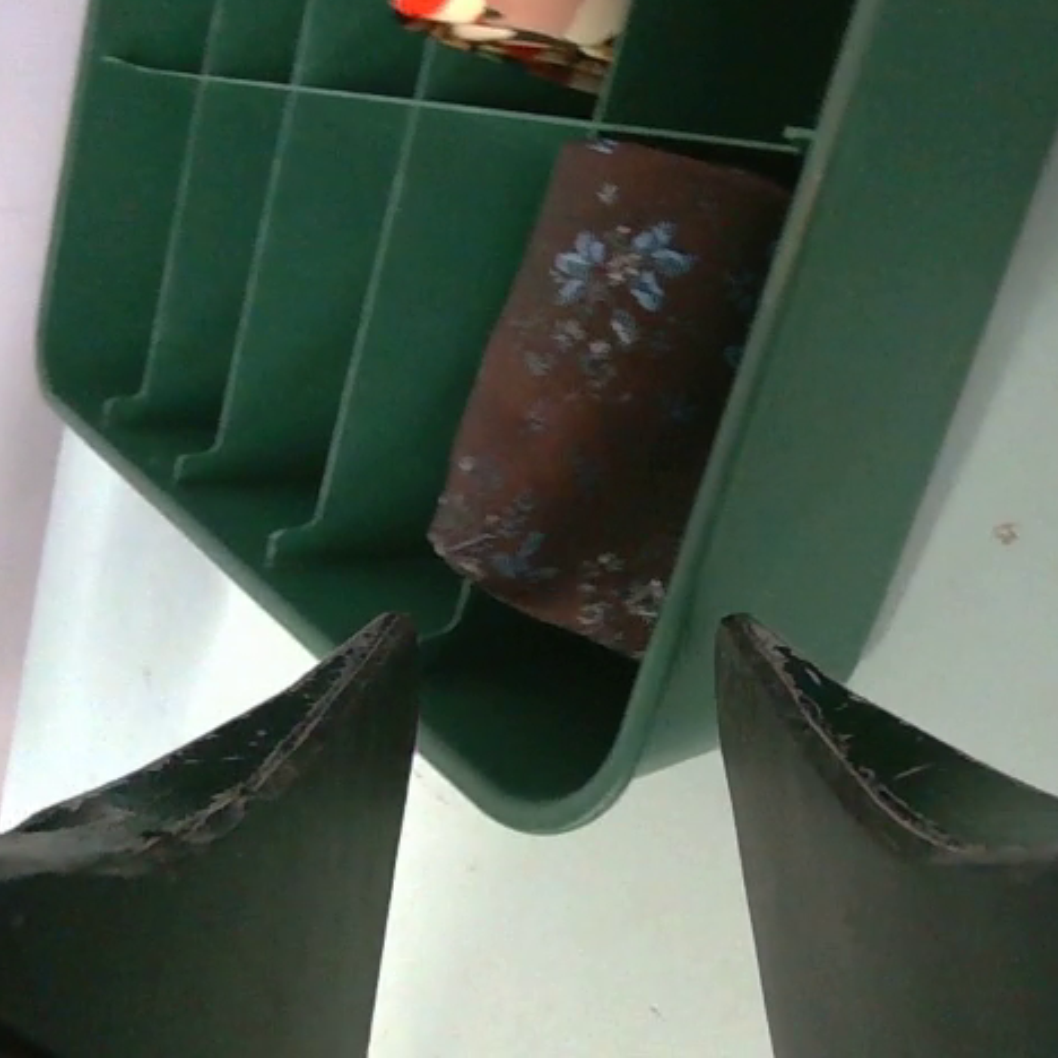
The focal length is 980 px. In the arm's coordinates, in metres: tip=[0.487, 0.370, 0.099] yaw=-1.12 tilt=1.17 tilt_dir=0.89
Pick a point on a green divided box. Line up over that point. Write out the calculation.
Green divided box: at (308, 154)
Where the gripper would land: (585, 633)
Error right in the picture ≈ -0.118 m
Error up in the picture ≈ 0.127 m
Picture right, in the arm's axes = (cos(yaw), sin(yaw)) = (cos(-1.12), sin(-1.12)) = (0.436, -0.900)
Picture up, in the arm's axes = (-sin(yaw), cos(yaw)) = (0.900, 0.436)
Move = error right × picture right + error up × picture up = -0.118 × (0.436, -0.900) + 0.127 × (0.900, 0.436) = (0.063, 0.162) m
New position = tip + move = (0.487, 0.370) + (0.063, 0.162) = (0.550, 0.532) m
Length of the move = √(0.063² + 0.162²) = 0.174 m
Already lined up (within 0.02 m)? 0.174 ≥ 0.02, so no
